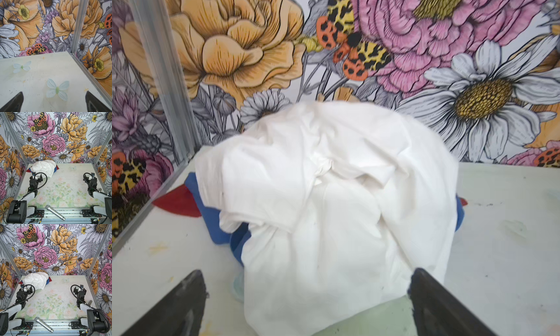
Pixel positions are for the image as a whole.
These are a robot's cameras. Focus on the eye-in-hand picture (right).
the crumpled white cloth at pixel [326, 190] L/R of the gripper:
right
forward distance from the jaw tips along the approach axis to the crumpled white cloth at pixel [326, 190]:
15.2cm
